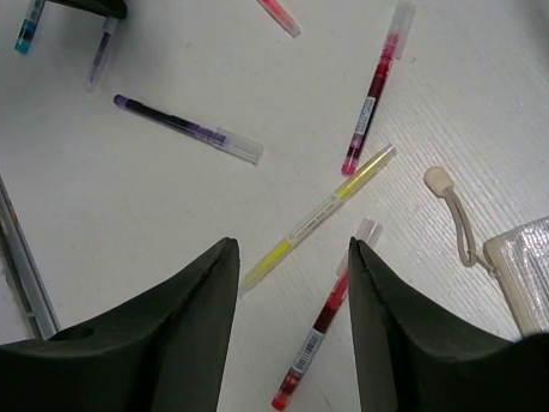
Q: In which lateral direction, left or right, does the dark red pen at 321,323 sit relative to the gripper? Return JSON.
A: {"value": "right"}
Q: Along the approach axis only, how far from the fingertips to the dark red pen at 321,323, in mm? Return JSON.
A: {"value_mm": 53}
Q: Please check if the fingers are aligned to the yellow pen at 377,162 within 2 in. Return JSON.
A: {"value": false}
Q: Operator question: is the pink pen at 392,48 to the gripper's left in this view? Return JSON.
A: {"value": false}
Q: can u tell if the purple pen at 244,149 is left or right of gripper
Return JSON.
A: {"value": "left"}
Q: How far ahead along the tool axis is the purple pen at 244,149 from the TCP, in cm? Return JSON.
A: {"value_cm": 17.6}
